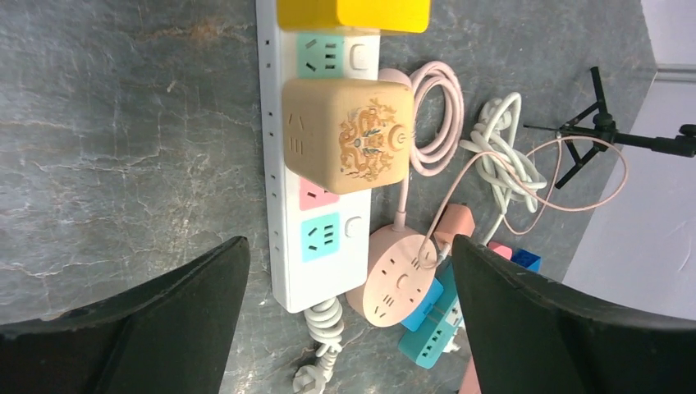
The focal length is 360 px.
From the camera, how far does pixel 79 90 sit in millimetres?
176

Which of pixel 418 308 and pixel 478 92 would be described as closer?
pixel 478 92

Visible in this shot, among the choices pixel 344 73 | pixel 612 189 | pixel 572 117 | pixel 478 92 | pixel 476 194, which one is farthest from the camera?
pixel 612 189

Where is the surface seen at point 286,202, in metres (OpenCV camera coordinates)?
(-0.044, 0.003, 0.236)

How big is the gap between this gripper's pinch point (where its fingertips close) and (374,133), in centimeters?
6.5

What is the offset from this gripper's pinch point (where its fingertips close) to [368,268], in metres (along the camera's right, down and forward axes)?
(0.015, 0.044, 0.167)

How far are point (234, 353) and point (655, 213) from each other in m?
0.84

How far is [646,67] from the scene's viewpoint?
682 mm

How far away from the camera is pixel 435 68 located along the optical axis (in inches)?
12.09

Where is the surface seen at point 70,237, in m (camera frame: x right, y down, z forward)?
(-0.156, 0.022, 0.193)

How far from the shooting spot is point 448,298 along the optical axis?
422 millimetres

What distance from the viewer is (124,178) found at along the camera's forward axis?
200mm

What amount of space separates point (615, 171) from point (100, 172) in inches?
35.73

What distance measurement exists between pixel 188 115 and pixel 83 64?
54 millimetres

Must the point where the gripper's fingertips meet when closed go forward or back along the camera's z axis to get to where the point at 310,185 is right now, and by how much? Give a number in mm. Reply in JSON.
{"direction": "forward", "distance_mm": 94}

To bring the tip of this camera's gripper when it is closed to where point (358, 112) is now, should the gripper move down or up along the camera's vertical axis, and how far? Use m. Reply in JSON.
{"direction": "up", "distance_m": 0.061}

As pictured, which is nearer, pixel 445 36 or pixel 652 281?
pixel 445 36

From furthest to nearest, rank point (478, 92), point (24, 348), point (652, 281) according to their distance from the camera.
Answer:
1. point (652, 281)
2. point (478, 92)
3. point (24, 348)

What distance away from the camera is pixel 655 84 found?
76.1 centimetres

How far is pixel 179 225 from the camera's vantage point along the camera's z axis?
0.746ft

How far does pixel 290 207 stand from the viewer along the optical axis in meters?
0.24

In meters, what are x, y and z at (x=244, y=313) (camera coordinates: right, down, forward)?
(-0.086, 0.091, 0.280)

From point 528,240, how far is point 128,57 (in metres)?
0.59

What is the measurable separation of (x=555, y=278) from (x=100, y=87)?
2.669 feet

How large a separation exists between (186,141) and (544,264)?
0.67 metres

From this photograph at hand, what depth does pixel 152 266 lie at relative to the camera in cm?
22.5
